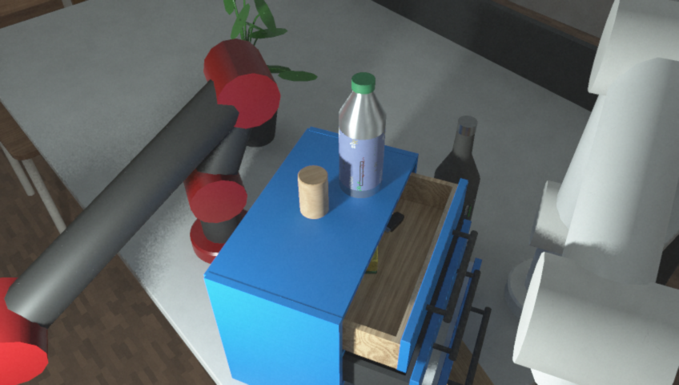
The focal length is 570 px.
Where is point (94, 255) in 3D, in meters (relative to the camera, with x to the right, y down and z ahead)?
(-0.328, 0.084, 0.766)

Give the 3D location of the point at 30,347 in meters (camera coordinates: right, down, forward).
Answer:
(-0.385, 0.193, 0.713)

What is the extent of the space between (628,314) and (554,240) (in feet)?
1.276

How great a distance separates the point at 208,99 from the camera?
32.73 inches

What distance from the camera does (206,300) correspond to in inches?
39.68

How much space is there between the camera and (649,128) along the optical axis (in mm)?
521

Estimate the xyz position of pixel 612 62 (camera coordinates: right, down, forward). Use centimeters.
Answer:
(26.8, -12.8, 56.2)

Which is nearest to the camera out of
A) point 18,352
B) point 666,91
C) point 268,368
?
point 666,91

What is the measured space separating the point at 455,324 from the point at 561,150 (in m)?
0.594

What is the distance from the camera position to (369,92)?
2.340 feet

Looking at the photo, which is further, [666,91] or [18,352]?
[18,352]

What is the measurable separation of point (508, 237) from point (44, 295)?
0.800 m

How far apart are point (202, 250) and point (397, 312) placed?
1.401 feet

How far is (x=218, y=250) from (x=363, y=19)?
3.182 feet

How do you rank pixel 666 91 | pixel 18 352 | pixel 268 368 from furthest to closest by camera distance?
pixel 268 368 > pixel 18 352 > pixel 666 91

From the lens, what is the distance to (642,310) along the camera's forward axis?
0.457 m

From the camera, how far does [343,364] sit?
768 mm

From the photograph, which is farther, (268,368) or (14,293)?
(268,368)

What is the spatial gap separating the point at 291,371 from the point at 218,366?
17.2 cm

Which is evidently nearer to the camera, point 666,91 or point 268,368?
point 666,91

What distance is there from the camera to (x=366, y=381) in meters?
0.775

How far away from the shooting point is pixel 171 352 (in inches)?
68.99

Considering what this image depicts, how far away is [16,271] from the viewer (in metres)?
1.976
